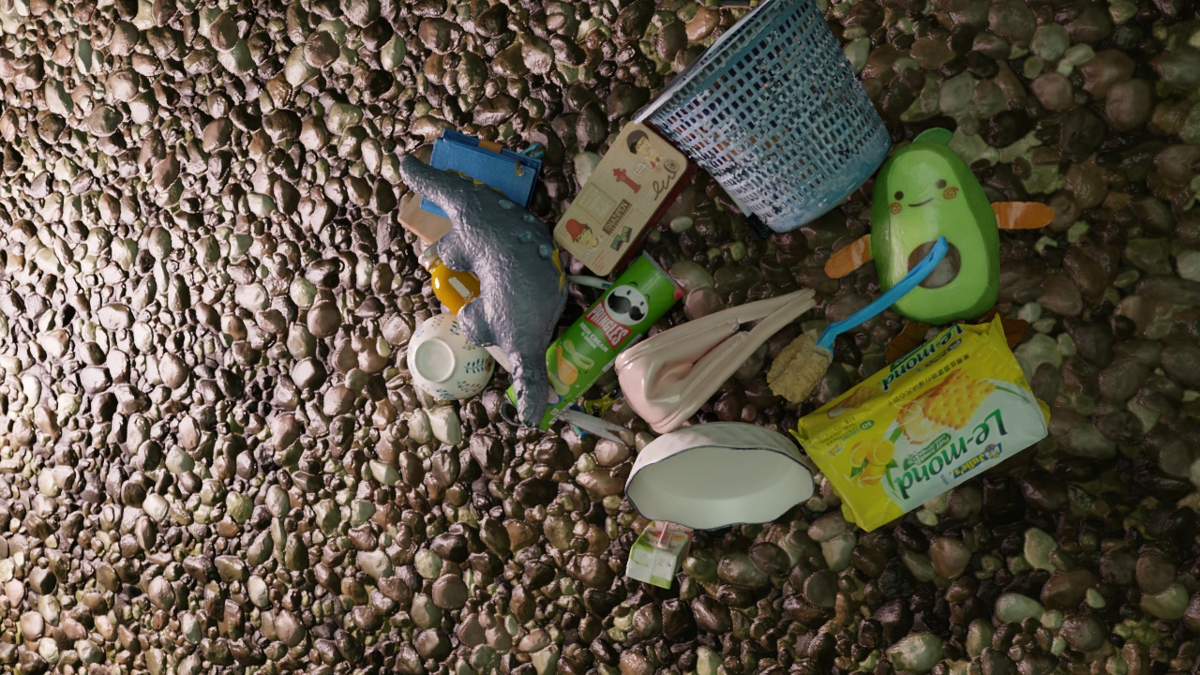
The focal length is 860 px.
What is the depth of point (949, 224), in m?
0.856
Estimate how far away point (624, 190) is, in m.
0.957
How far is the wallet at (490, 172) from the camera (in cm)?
104.2
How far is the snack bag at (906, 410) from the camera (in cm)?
90.6
